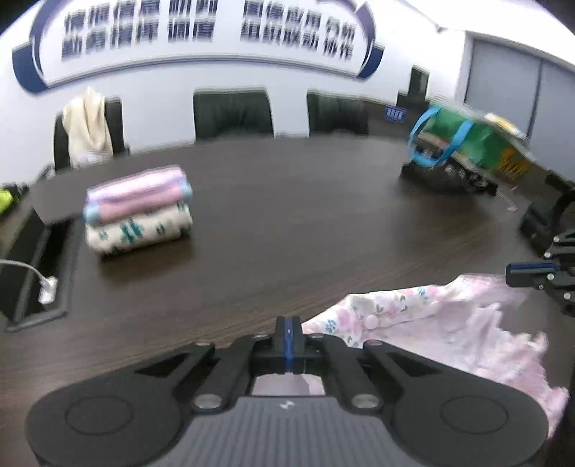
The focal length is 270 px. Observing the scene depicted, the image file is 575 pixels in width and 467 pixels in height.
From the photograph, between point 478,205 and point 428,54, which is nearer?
point 478,205

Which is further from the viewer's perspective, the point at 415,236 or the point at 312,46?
the point at 312,46

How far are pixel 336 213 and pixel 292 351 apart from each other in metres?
0.41

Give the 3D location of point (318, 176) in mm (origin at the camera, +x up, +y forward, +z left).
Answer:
(208, 638, -76)

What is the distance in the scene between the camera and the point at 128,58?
1.43 metres

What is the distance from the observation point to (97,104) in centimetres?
105.6

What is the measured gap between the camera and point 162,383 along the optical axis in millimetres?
62

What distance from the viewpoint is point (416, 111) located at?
232.5 centimetres

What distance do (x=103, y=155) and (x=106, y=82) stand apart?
107.7 centimetres

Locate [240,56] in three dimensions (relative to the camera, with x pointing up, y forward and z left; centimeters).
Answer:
(189.1, 191.7, 43.3)

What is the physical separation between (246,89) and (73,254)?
1.50 meters

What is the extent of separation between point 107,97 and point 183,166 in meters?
1.90

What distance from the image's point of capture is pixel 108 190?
12.06 inches

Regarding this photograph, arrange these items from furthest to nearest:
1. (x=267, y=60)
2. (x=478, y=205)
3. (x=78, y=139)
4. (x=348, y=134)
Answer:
(x=267, y=60), (x=348, y=134), (x=78, y=139), (x=478, y=205)

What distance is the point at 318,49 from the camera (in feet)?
7.13

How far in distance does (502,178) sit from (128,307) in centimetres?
91.4

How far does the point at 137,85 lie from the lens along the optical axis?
1.63 metres

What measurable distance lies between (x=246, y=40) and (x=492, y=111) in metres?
3.60

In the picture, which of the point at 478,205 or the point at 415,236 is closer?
the point at 415,236

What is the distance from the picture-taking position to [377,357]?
86 millimetres

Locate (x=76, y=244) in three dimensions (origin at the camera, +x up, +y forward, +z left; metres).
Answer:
(0.026, 0.334, 0.346)

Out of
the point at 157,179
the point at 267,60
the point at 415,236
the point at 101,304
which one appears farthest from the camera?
the point at 267,60

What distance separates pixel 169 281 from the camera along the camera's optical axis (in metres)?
0.30
